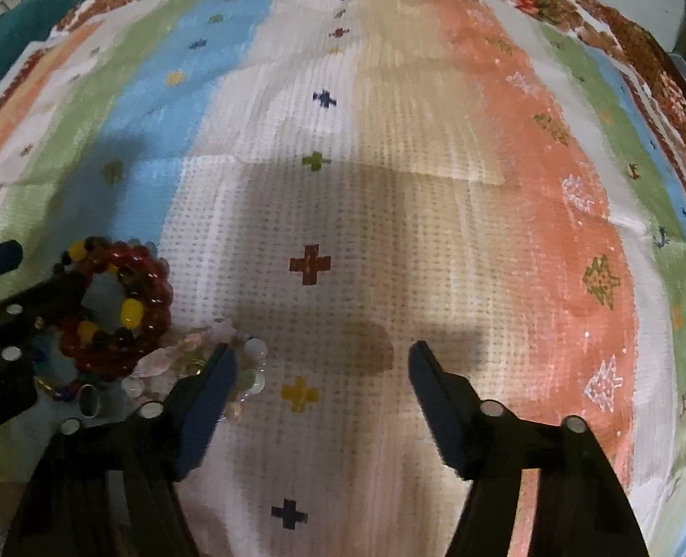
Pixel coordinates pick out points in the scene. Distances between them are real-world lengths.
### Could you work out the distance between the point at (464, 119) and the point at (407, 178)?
7.9cm

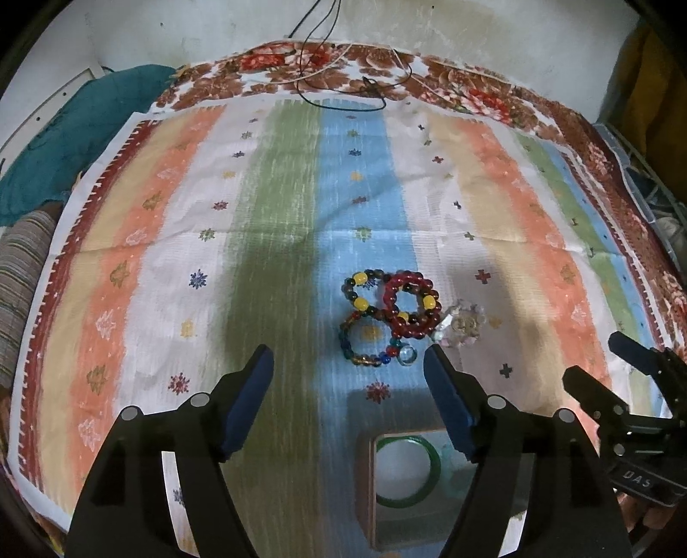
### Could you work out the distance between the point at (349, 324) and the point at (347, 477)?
14.5cm

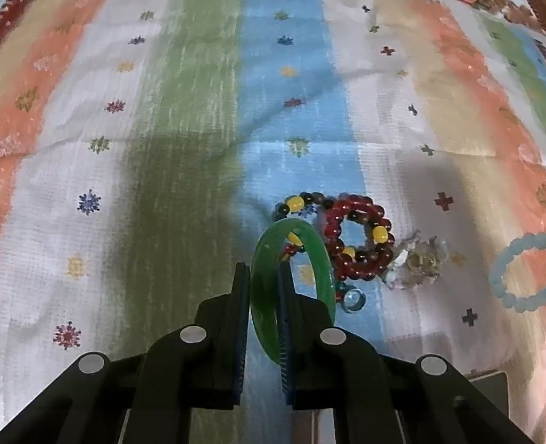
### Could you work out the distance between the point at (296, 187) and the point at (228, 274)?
9.7cm

